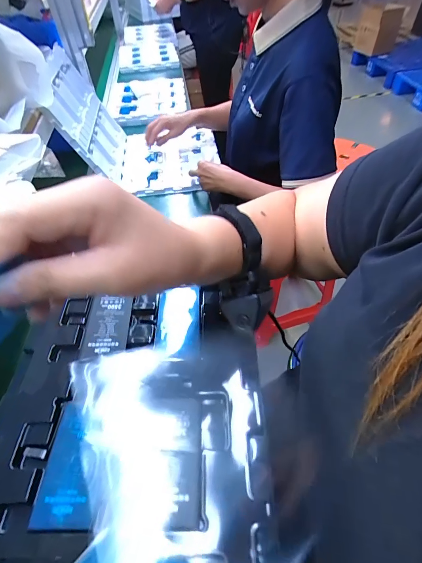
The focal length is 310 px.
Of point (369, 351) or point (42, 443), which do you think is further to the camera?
point (42, 443)

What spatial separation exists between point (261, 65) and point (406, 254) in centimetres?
66.6

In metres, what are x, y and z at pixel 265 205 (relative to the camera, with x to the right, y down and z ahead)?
(0.052, -0.072, 0.293)

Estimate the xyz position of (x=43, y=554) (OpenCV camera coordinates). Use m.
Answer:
(-0.108, 0.175, 0.197)

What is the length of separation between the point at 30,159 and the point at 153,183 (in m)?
0.391

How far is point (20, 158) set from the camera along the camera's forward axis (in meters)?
0.511

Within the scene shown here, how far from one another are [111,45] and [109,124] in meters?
0.965

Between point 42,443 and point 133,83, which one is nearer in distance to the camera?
point 42,443

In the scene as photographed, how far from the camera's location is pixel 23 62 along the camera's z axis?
56.7 centimetres

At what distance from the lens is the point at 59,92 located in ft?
2.408

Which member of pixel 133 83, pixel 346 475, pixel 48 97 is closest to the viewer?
pixel 346 475

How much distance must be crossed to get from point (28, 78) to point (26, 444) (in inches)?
26.28

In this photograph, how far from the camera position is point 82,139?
2.433 feet

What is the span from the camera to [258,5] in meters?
0.581

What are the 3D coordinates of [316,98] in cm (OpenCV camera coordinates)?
(20.4, -35.2, 59.0)

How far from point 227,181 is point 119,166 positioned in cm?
35.7

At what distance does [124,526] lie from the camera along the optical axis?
19.8 cm

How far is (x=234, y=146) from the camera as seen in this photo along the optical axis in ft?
2.503

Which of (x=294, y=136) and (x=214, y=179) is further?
(x=214, y=179)

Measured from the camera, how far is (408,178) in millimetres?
189

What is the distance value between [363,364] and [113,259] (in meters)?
0.156

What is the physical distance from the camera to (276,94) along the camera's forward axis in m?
0.600

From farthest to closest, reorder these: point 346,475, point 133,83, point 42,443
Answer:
point 133,83, point 42,443, point 346,475
